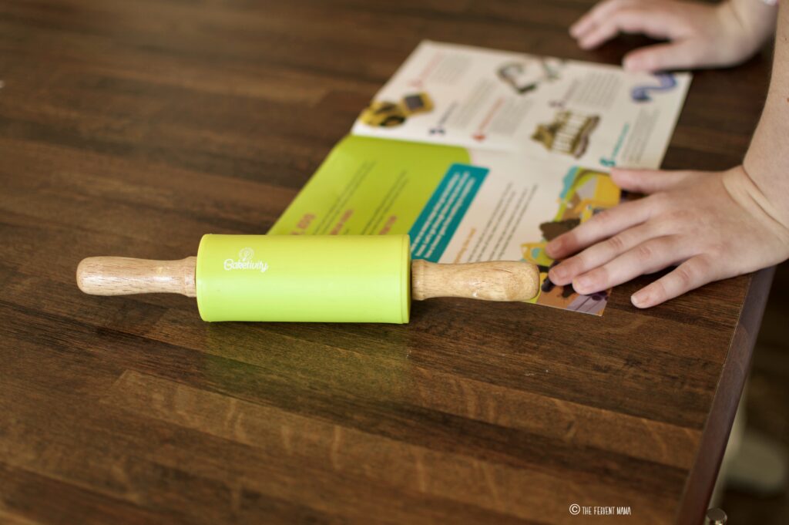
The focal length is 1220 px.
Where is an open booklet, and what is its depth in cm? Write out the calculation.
Location: (490, 158)
Edges: (272, 227), (676, 117)
Size in pixels = √((676 - 272)² + (227 - 117)²) = 419 px
True size ≈ 24.3 cm
Depth = focal length × true size / size in pixels = 1220 × 24.3 / 419 = 70.8 cm
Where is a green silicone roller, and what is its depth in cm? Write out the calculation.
Location: (307, 276)
Edges: (76, 273), (537, 280)
Size in pixels = √((537 - 76)² + (280 - 273)²) = 461 px
True size ≈ 21.7 cm
Depth = focal length × true size / size in pixels = 1220 × 21.7 / 461 = 57.4 cm
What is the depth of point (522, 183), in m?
0.680
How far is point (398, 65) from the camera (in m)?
0.800
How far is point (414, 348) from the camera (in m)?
0.578
